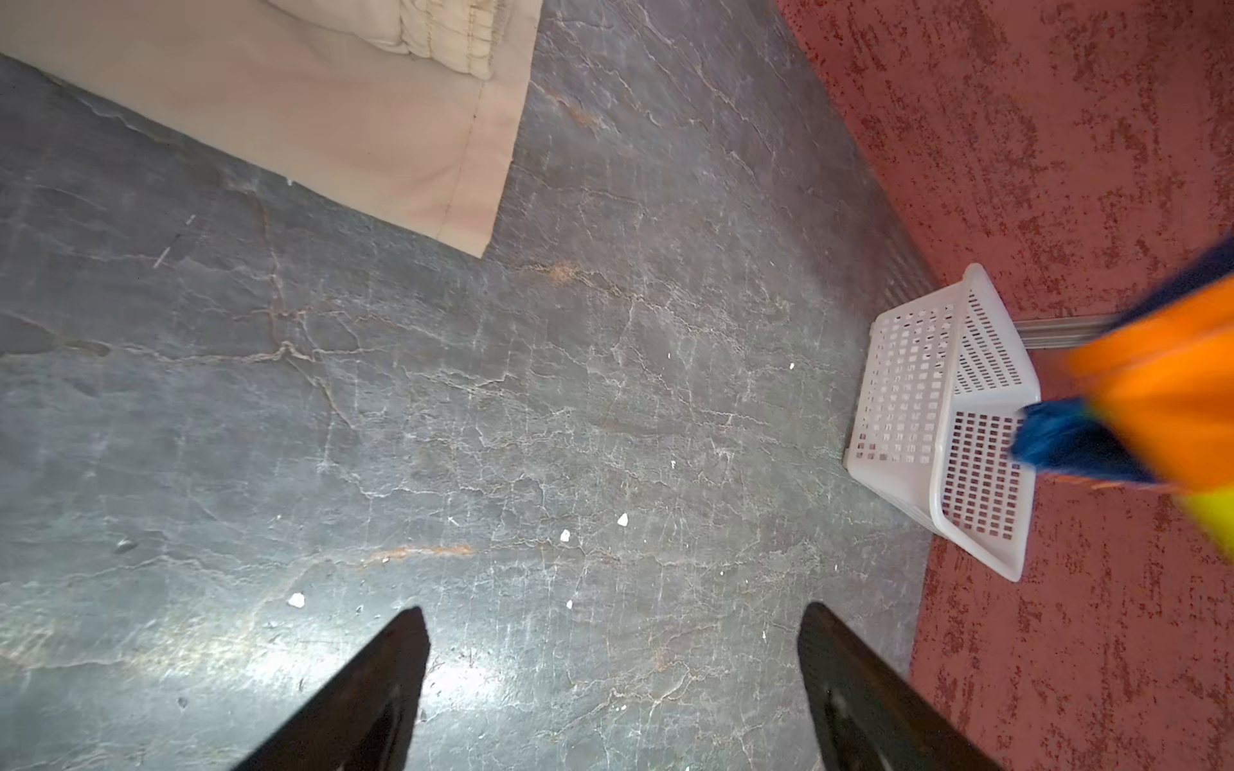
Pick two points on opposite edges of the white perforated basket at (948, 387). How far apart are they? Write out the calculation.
True size ≈ 25.3 cm
Opposite edges: (931, 529), (972, 264)
Size in the image = √((972 - 931)² + (529 - 264)²) = 268 px
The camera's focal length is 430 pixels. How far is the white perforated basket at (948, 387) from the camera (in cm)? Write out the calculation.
Depth = focal length · true size / size in the image = 430 · 25.3 / 268 = 40.6 cm
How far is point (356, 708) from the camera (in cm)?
7.0
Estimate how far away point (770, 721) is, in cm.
42.6
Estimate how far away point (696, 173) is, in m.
0.356
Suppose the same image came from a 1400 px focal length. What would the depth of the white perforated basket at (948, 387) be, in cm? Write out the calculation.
Depth = focal length · true size / size in the image = 1400 · 25.3 / 268 = 132.2 cm
